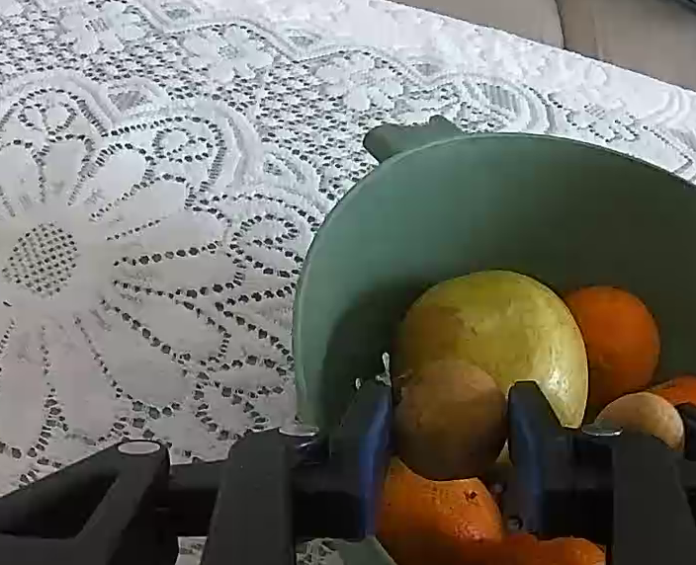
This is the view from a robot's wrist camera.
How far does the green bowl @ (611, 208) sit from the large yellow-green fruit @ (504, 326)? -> 0.08 meters.
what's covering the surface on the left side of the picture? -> a white lace tablecloth
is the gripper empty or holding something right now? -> It's holding something small, round and brown between its jaws.
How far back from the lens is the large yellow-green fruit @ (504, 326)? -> 0.21 meters.
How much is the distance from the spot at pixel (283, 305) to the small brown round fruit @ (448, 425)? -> 0.15 meters.
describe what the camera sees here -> A black gripper has a small brown round item between its jaws over a green container with a large yellow-green fruit and several orange ones, on a table with a white lace cloth.
